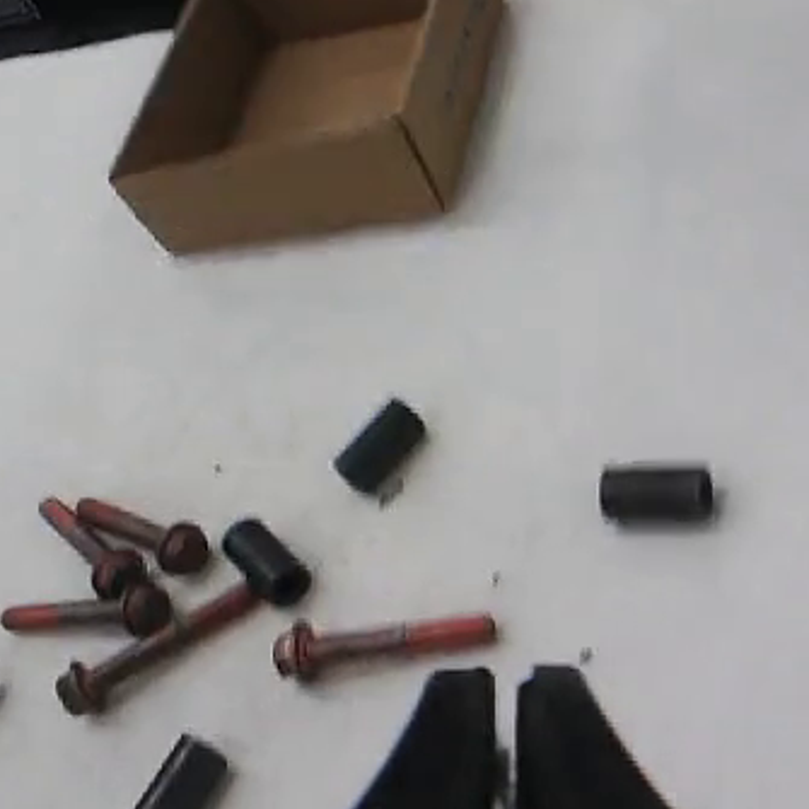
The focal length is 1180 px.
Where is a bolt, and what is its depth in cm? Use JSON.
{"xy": [387, 636], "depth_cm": 39.5}
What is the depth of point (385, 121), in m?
0.486
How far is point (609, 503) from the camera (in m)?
0.391
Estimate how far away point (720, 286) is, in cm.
43.9
